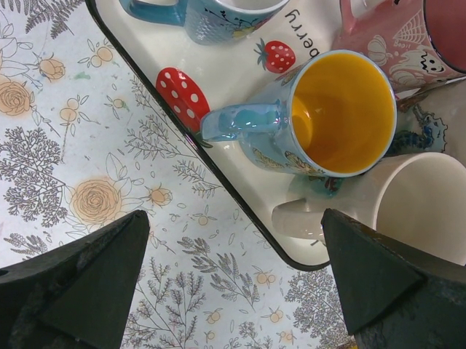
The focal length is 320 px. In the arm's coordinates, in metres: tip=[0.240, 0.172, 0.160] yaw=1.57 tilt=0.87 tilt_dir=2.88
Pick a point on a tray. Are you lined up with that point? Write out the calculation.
Tray: at (155, 47)
Where the gripper would land if it went straight down: (189, 190)
Gap right in the image ~ -0.029 m
Gap up in the image ~ 0.130 m
Image right, in the arm's axes = (cos(yaw), sin(yaw)) = (cos(1.57), sin(1.57)) = (0.001, 1.000)
Image up, in the arm's axes = (-sin(yaw), cos(yaw)) = (-1.000, 0.001)
Move = gap right * image right + gap up * image up = -0.029 * (0.001, 1.000) + 0.130 * (-1.000, 0.001) = (-0.130, -0.029) m
New position = tip + move = (0.240, 0.172) + (-0.130, -0.029) = (0.110, 0.143) m
Length of the move = sqrt((-0.130)**2 + (-0.029)**2) = 0.133 m
Lined up (within 0.02 m)? 0.133 >= 0.02, so no
